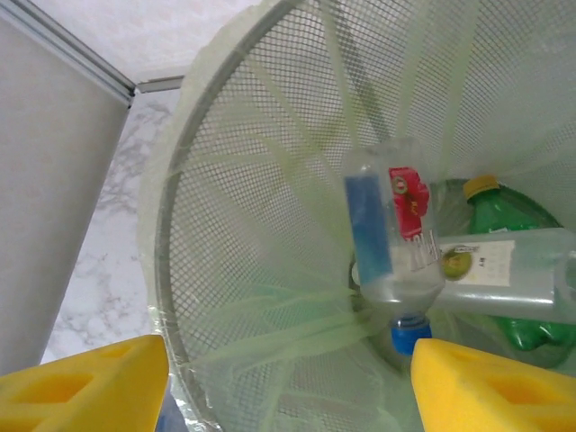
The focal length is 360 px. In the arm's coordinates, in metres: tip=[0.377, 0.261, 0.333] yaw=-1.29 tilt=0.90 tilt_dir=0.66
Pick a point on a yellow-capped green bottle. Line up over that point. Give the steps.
Yellow-capped green bottle: at (495, 211)
Where the gripper would land: (422, 361)
Gap right in the picture ~ 0.086 m
Gap up in the picture ~ 0.132 m
Picture right, in the arm's axes = (cos(yaw), sin(yaw)) = (cos(-1.29), sin(-1.29)) = (0.277, -0.961)
Picture up, in the arm's axes = (-sin(yaw), cos(yaw)) = (0.961, 0.277)
Move = gap right * picture right + gap up * picture up = 0.086 * (0.277, -0.961) + 0.132 * (0.961, 0.277) = (0.151, -0.046) m
Goal = tip + move = (0.377, 0.261) + (0.151, -0.046) = (0.528, 0.215) m
Distance to move = sqrt(0.151**2 + (-0.046)**2) = 0.158 m
Already lined up (within 0.02 m)? 0.158 >= 0.02, so no
